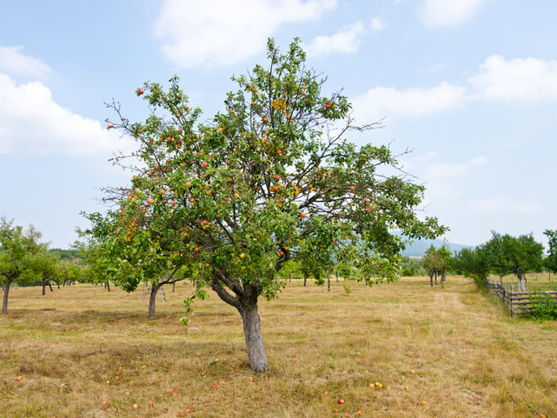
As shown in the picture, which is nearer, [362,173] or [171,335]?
[362,173]

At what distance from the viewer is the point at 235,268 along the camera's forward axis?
33.8 ft

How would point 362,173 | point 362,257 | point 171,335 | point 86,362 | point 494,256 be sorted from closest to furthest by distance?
point 362,257 < point 362,173 < point 86,362 < point 171,335 < point 494,256

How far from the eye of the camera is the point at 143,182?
7.65 metres

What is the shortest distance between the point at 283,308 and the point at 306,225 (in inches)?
906

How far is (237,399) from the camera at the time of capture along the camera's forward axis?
8.41m

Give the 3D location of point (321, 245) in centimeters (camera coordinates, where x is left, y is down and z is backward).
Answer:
(-109, 92, -796)

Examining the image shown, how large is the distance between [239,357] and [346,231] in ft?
25.3

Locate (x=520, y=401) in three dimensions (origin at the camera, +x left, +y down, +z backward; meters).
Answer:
(-6.07, 4.81, -8.03)

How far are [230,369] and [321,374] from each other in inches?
123

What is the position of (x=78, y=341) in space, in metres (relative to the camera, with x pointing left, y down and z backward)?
(10.08, 6.69, -15.53)

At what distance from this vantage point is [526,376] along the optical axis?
953 cm

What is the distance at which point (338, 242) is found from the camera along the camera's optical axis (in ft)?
23.8

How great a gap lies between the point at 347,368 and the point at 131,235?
27.0 ft

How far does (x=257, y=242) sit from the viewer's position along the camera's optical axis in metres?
6.48

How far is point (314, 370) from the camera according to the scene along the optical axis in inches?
413

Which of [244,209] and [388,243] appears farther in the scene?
[388,243]

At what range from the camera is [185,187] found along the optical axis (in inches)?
276

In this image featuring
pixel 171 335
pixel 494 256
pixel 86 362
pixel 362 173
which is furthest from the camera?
pixel 494 256

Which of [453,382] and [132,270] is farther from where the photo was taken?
[453,382]

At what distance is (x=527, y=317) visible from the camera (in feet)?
66.2

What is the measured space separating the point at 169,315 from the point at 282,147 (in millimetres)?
22008

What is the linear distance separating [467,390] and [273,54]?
11.5 meters
